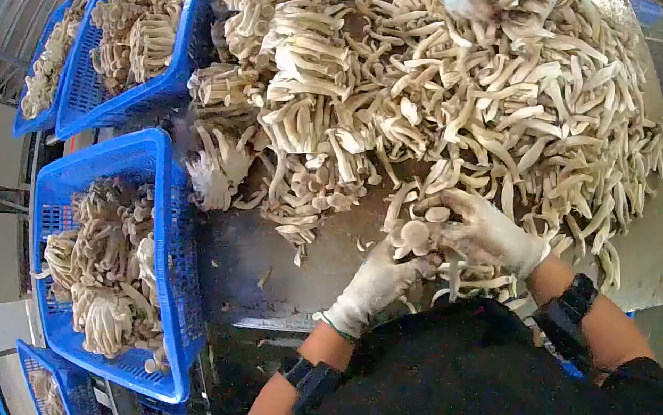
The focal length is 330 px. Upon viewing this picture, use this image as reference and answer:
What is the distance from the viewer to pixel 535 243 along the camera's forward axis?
0.301 metres

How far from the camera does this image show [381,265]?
380 mm

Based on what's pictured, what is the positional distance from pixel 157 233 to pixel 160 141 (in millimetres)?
151

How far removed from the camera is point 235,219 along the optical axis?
62.0 centimetres

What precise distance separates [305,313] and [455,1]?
59.1 centimetres

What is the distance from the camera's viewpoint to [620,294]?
0.430m

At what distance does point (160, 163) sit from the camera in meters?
0.483

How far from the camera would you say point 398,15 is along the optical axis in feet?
1.817

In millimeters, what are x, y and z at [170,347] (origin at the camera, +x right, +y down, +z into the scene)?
(-271, 222, 454)

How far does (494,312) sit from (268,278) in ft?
1.327

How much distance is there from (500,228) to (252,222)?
0.443 meters

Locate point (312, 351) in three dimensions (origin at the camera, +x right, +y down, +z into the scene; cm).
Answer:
(-2.6, 16.7, 35.7)

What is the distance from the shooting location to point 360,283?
37.6 centimetres

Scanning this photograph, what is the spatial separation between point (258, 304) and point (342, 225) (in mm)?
227

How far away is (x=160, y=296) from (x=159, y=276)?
0.031 metres

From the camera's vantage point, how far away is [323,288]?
57.2 cm

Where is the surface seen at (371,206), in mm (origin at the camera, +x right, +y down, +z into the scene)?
(69, -2, 562)

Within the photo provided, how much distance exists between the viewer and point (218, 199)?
1.938ft
